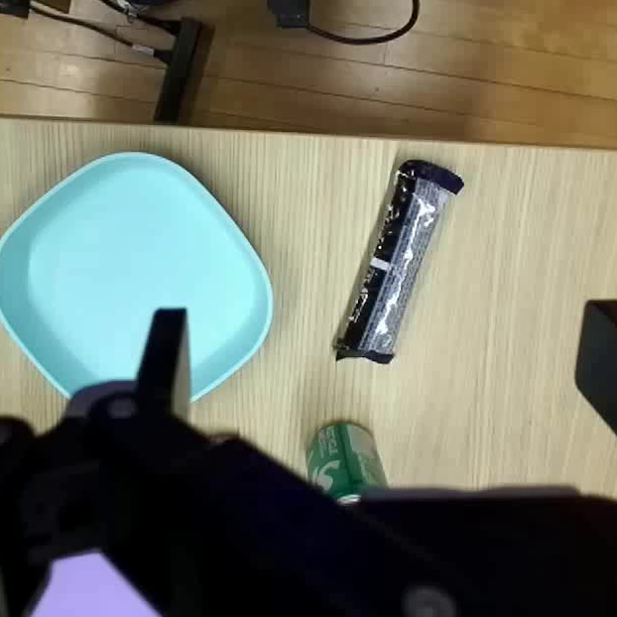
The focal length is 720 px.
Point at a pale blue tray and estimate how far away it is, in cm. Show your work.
Pixel: (125, 246)
Edges: (37, 366), (225, 213)
Apparent size = sqrt((225 - 37)**2 + (366 - 213)**2) = 242 px
Actual size ~ 18.3 cm
Depth = focal length * actual size / apparent size = 720 * 18.3 / 242 = 54.4 cm
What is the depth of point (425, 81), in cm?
122.0
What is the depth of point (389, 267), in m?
0.525
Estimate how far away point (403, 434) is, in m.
0.578
